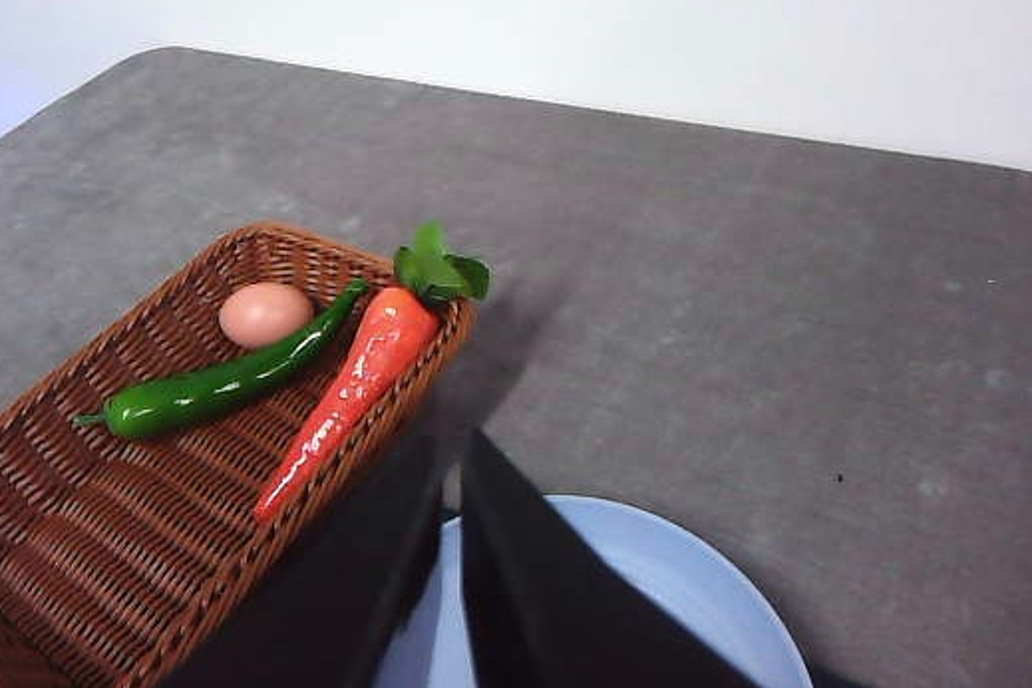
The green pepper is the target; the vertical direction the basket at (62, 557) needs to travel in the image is up.
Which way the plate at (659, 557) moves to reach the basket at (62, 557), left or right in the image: left.
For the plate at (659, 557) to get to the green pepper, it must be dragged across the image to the left.
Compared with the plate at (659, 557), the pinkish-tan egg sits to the left in the photo.
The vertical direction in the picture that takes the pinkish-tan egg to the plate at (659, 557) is down.
